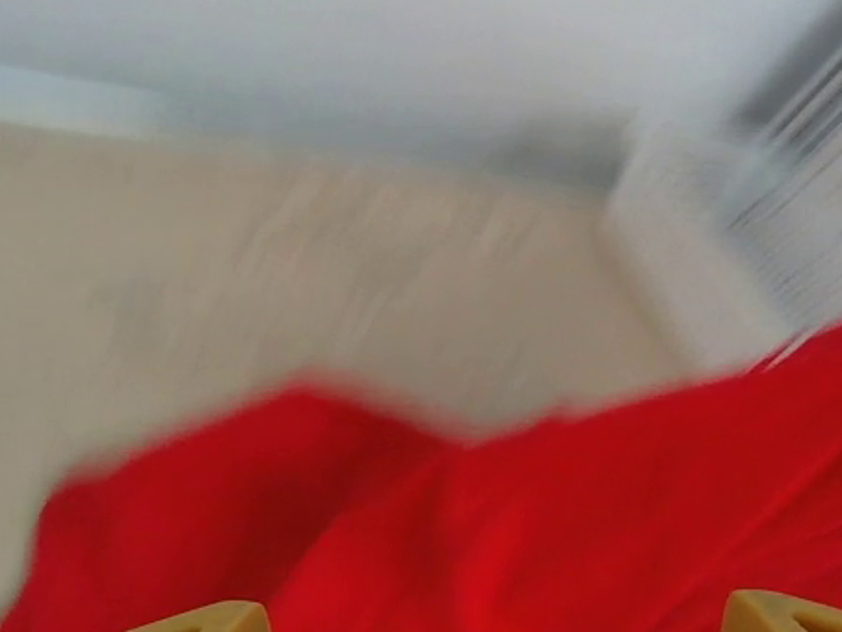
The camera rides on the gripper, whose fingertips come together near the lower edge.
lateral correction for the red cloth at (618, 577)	right
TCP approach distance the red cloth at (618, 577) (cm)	14.7
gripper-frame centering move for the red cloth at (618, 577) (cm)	right by 5.0 and down by 12.6
